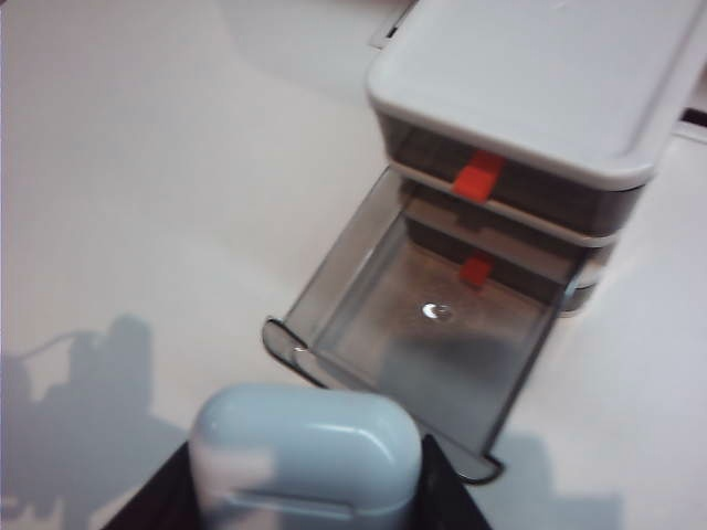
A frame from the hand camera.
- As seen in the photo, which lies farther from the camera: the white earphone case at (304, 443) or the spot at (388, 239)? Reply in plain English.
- Between the spot at (388, 239) and the white earphone case at (304, 443), the one that lies farther from the camera is the spot at (388, 239).
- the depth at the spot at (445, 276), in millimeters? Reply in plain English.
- Seen from the camera, the spot at (445, 276) lies at a depth of 356 mm.
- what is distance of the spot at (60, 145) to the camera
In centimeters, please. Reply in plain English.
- From the lens, the spot at (60, 145) is about 50.2 cm away.
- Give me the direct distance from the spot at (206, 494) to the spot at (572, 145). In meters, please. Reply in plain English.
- The distance of the spot at (206, 494) from the spot at (572, 145) is about 0.182 m.
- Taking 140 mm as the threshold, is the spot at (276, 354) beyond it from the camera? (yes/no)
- yes
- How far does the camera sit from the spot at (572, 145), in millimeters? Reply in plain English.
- Seen from the camera, the spot at (572, 145) lies at a depth of 201 mm.
